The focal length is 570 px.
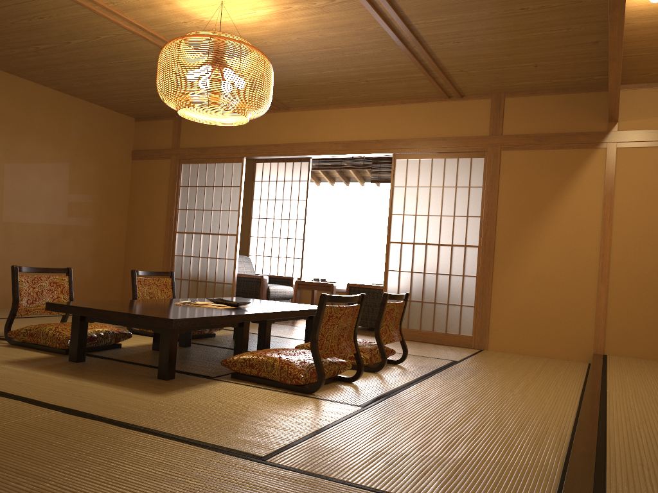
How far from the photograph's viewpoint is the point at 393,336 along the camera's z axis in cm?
403

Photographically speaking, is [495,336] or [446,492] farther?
[495,336]

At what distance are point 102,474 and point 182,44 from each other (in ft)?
9.10

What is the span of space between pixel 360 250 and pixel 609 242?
965 cm

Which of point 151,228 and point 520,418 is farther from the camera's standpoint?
point 151,228

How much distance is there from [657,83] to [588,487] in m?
4.46

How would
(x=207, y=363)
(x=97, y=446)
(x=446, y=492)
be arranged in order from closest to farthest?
(x=446, y=492)
(x=97, y=446)
(x=207, y=363)

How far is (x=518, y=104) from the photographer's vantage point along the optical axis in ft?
17.9

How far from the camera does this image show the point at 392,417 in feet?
8.83

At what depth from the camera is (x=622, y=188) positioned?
5.04 metres

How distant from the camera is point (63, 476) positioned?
1.72 metres

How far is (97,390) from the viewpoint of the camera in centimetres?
280

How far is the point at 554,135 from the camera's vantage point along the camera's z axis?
17.4ft

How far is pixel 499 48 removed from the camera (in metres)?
4.47

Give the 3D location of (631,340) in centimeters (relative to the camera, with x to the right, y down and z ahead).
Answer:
(263, 72, 496)

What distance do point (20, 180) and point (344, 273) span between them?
30.8 feet

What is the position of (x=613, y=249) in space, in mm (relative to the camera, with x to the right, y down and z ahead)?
(2526, -75, 5051)

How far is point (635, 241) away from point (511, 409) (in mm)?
2742

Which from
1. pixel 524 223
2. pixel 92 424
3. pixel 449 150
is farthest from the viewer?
pixel 449 150

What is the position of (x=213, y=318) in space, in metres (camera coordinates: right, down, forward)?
(-0.67, 0.35, 3.31)

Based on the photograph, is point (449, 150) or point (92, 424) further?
point (449, 150)

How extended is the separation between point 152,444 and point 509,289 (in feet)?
13.5

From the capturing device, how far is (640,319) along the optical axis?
4.93 meters
